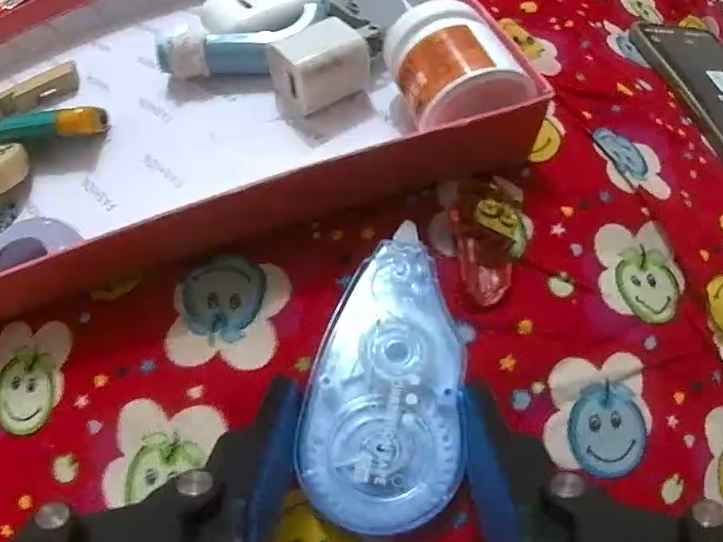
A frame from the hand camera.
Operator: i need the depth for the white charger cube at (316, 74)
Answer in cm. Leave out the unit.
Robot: 16.0
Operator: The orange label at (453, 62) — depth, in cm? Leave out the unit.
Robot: 13.6
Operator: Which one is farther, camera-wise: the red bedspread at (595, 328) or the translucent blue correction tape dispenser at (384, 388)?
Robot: red bedspread
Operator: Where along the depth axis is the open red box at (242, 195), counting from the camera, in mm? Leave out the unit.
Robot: 123
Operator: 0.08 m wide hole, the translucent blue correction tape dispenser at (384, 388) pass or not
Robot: yes
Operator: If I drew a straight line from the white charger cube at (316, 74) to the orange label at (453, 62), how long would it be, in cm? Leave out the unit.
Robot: 5.0
